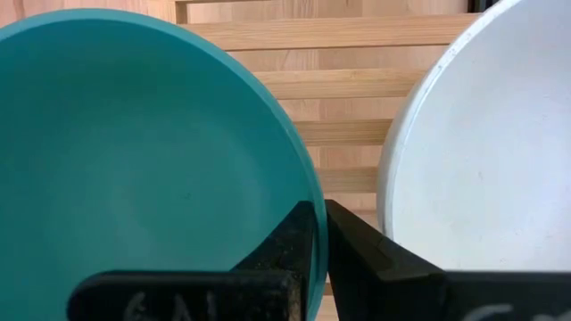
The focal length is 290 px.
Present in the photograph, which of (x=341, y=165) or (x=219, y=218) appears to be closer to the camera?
(x=219, y=218)

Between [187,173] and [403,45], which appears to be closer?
[187,173]

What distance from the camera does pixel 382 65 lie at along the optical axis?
0.528 feet

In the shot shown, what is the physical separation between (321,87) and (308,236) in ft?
0.340

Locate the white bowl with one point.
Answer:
[472, 152]

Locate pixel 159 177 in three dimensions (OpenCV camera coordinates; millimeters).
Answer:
(-58, 7, 131)

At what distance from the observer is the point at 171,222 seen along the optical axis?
0.134 metres

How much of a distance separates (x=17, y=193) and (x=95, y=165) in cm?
3.2

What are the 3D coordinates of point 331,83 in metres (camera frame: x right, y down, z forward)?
(0.025, -0.043, 0.158)

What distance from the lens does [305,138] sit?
6.32 inches

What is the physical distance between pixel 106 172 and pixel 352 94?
12.9 cm

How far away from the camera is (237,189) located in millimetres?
130

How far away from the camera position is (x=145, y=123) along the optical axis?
4.94 inches

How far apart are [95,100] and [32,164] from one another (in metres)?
0.040

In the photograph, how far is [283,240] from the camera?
0.071 meters

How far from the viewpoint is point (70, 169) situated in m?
0.127

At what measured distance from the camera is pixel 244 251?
0.433ft
